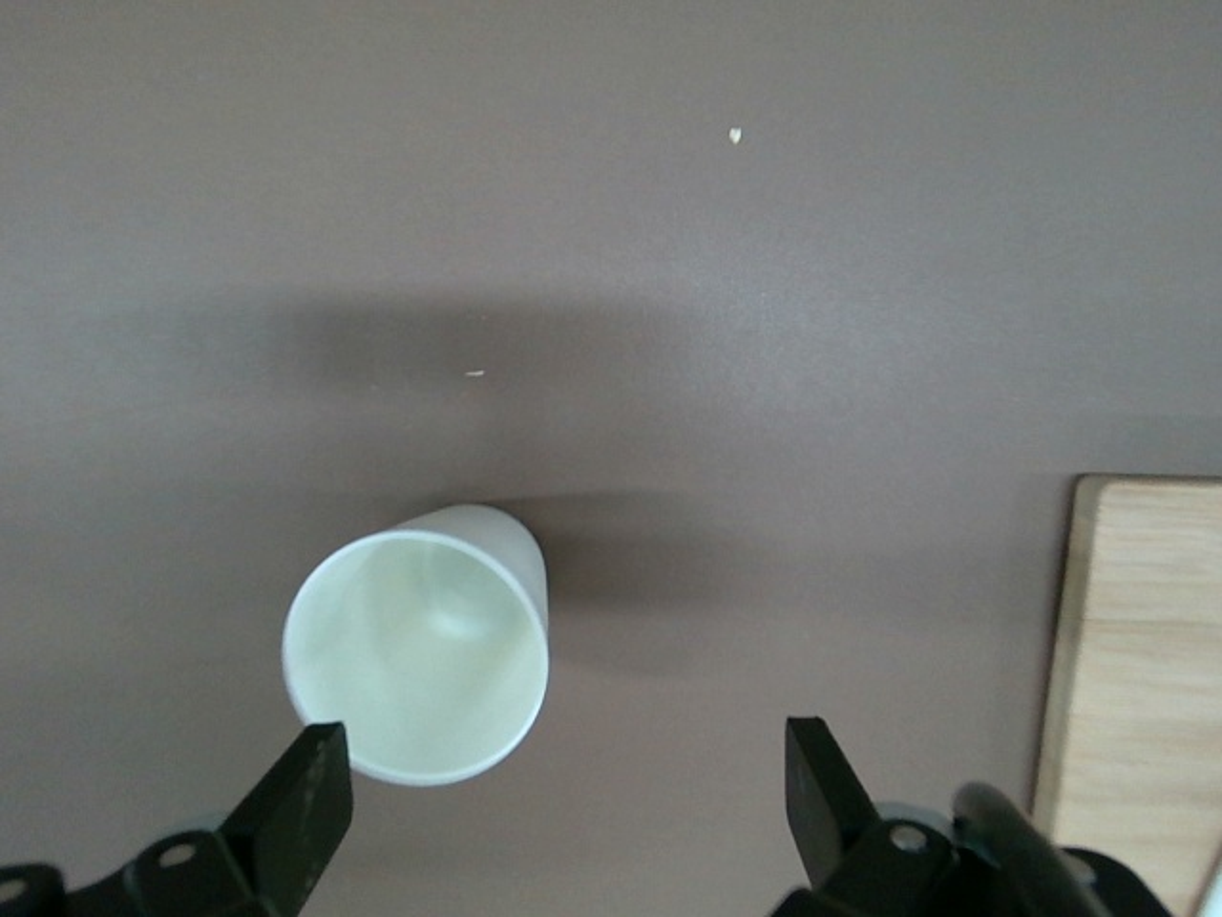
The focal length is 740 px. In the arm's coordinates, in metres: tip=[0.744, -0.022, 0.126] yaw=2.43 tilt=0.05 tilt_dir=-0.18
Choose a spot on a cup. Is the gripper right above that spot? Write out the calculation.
Cup: pixel (417, 625)
Spot straight below the gripper: (598, 570)
Gap right in the picture ~ -0.066 m
Gap up in the picture ~ -0.016 m
Picture right, in the arm's axes = (cos(yaw), sin(yaw)) = (cos(2.43), sin(2.43)) = (-0.757, 0.653)
Picture up, in the arm's axes = (-sin(yaw), cos(yaw)) = (-0.653, -0.757)
Move = gap right * picture right + gap up * picture up = -0.066 * (-0.757, 0.653) + (-0.016) * (-0.653, -0.757) = (0.060, -0.031) m
Goal = tip + move = (0.744, -0.022) + (0.060, -0.031) = (0.804, -0.053) m
Length of the move = sqrt(0.060**2 + (-0.031)**2) = 0.068 m
Lined up (within 0.02 m)? 0.068 >= 0.02, so no
